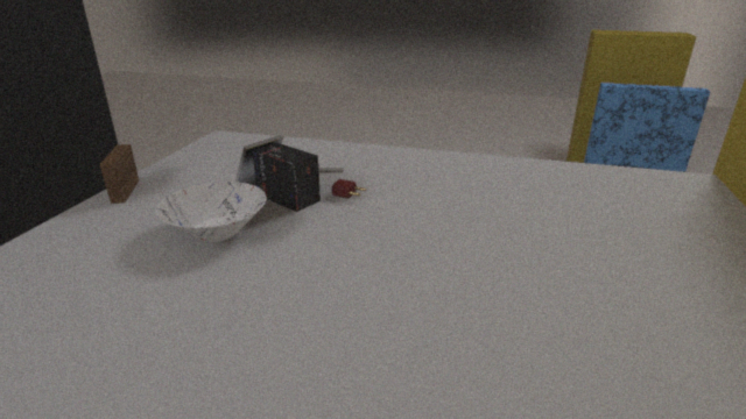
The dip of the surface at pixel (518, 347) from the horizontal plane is 0 degrees.
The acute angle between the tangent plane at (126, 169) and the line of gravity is 0 degrees.
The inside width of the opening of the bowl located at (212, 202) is 127 millimeters.
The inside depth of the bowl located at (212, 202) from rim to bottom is 36 millimeters.
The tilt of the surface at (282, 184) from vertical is 0 degrees.
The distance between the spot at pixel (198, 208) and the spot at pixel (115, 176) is 143 millimeters.
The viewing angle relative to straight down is 63 degrees.
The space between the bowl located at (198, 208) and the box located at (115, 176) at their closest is 114 millimeters.
